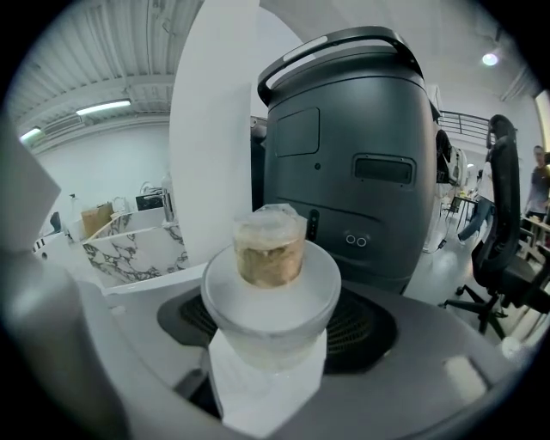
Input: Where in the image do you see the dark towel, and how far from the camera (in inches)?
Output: not found
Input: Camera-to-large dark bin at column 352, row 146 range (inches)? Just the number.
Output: 9.3
